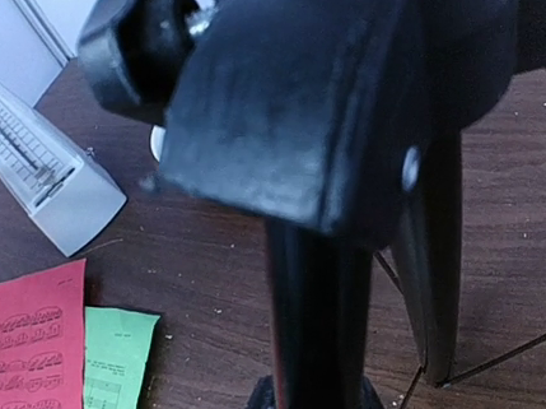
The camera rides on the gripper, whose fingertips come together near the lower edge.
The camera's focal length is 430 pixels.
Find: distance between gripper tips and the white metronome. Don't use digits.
Three hundred seventy-nine millimetres.
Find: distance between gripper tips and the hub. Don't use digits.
Eighty-five millimetres.
